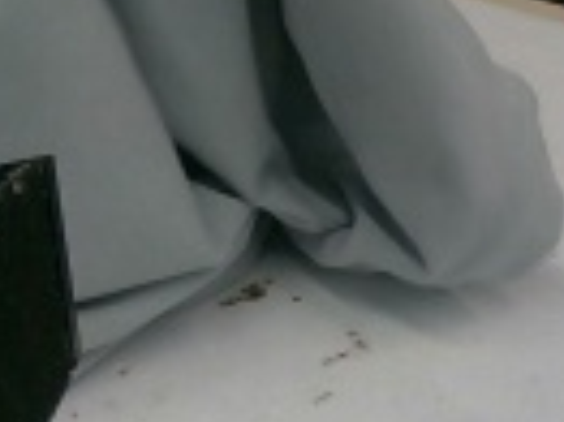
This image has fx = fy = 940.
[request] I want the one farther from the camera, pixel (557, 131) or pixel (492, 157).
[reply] Pixel (557, 131)
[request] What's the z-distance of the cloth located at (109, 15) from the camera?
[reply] 20.4 centimeters
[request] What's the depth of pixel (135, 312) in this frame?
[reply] 21.7 centimeters
